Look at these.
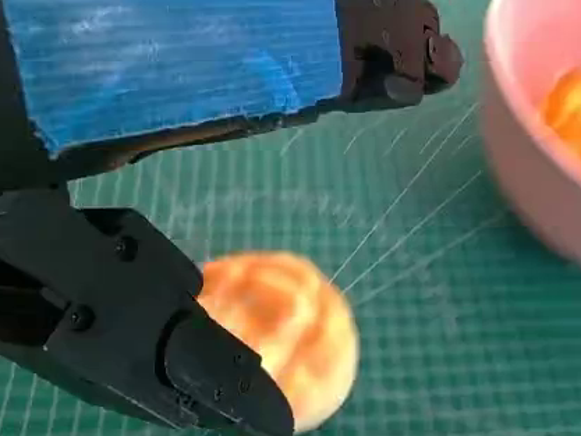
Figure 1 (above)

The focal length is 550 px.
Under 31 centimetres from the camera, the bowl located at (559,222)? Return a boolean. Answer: true
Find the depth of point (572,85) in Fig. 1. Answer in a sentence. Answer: It's roughly 26.3 centimetres from the lens.
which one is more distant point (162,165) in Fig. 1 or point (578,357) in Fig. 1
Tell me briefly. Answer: Point (162,165) in Fig. 1, by depth.
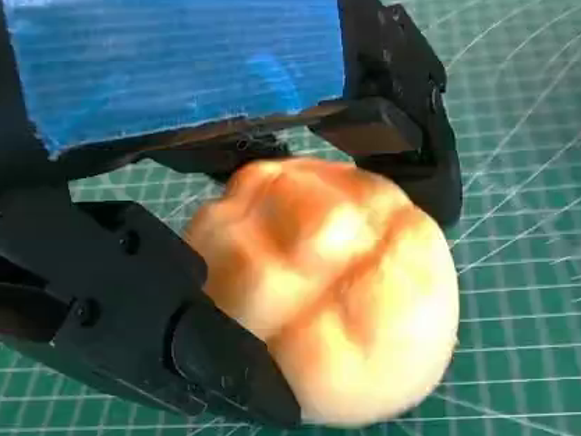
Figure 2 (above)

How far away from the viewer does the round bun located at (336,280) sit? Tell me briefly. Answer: About 11.7 centimetres from the camera.
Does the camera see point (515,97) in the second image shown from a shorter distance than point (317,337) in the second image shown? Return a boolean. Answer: false
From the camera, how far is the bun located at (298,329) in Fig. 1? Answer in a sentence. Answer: I'd estimate 21.0 centimetres.
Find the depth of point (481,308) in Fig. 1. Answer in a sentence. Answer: The depth is 26.0 centimetres.
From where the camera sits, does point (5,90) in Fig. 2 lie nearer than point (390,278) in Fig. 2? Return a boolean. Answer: true
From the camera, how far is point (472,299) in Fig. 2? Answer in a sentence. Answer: It's roughly 17.0 centimetres from the lens.
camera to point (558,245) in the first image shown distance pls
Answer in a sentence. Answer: It's about 23.7 centimetres away.
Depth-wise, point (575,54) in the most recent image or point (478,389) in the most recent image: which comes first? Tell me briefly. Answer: Point (478,389) in the most recent image, it seems.
